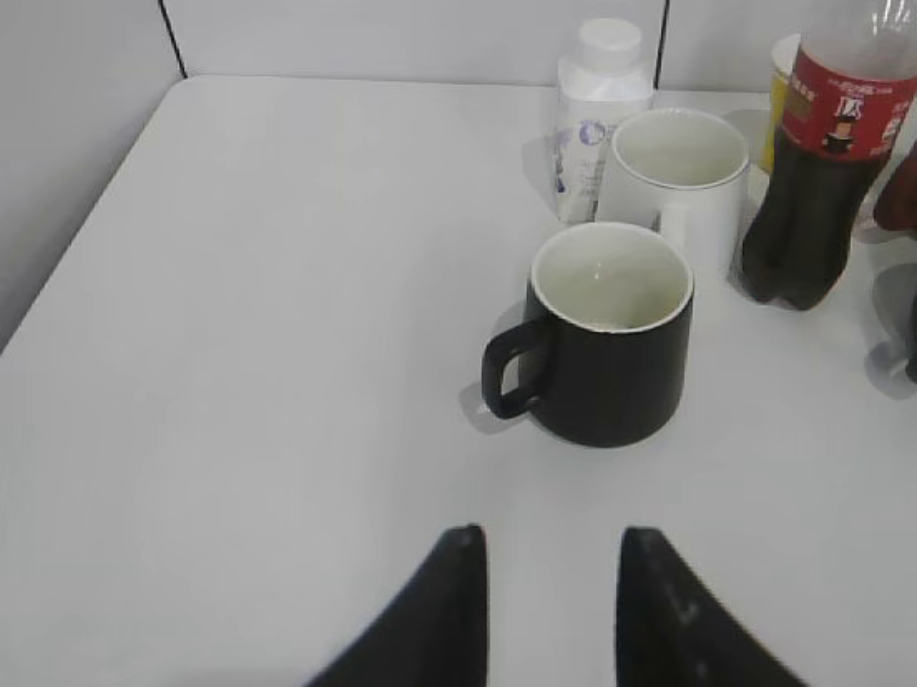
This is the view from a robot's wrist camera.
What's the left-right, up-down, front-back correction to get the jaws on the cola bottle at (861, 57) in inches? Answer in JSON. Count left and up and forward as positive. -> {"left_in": -5.9, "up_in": 2.9, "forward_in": 12.6}
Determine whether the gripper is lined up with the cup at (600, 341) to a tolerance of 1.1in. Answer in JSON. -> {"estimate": false}
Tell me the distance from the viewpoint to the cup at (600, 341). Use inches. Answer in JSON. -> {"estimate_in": 14.5}
